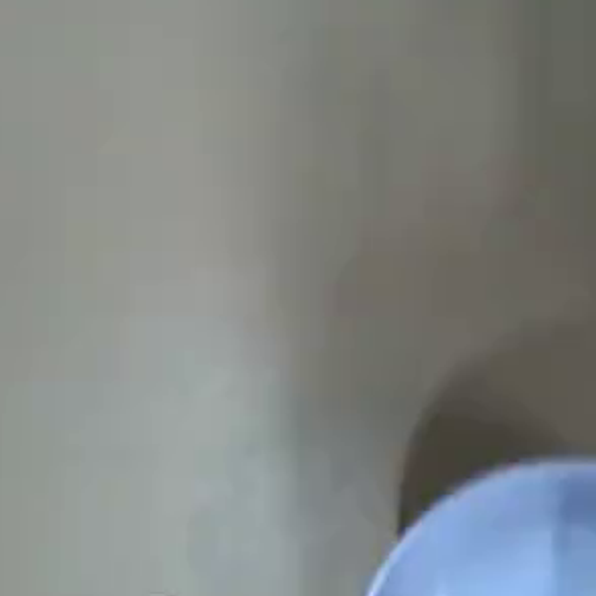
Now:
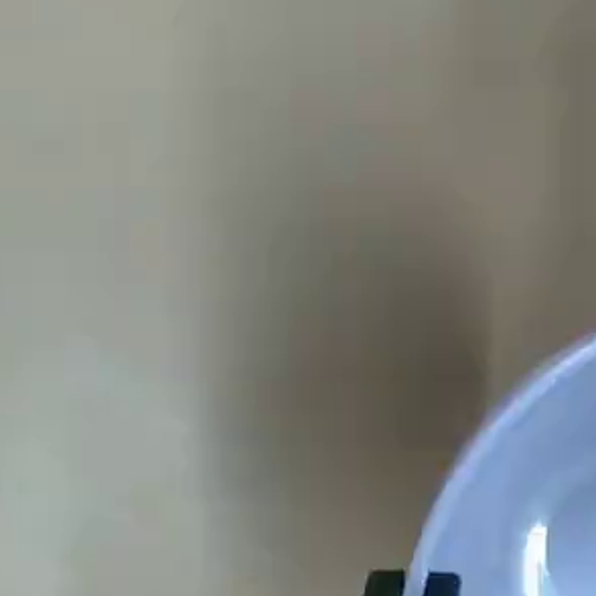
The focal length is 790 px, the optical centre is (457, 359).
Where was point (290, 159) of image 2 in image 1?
out of view
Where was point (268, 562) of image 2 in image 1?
out of view
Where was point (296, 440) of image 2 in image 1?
out of view
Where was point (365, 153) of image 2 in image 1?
out of view
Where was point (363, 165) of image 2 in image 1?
out of view
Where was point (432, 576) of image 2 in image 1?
on the gripper
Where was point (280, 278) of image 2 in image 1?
out of view
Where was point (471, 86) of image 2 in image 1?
out of view
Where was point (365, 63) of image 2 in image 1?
out of view
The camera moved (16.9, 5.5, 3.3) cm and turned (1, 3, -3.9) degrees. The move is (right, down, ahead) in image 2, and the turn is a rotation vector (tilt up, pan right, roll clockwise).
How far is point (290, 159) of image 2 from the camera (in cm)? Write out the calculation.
In image 1: out of view, so can't triangulate
Depth by eye ≈ 24.8 cm
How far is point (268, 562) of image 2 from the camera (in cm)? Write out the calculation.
In image 1: out of view, so can't triangulate
Depth by eye ≈ 26.6 cm
